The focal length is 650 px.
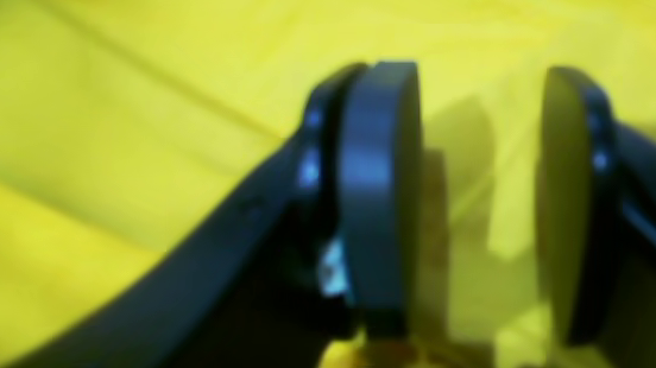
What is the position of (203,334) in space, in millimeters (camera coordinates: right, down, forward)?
(-12, 15, 70)

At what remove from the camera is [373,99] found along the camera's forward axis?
0.310ft

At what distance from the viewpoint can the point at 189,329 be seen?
0.226ft

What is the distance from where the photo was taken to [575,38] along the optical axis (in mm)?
145

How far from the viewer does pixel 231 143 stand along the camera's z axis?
0.485 feet

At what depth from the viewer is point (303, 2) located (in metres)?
0.16

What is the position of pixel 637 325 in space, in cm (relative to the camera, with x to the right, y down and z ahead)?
(4.2, 1.9, 8.2)

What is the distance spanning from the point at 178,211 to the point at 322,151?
0.210 feet

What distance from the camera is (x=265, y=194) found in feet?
0.30

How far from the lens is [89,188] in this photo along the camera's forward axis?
0.15 metres

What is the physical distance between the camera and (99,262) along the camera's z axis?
0.16m

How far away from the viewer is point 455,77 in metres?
0.15

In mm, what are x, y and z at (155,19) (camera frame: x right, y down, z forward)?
(-39, -39, 162)
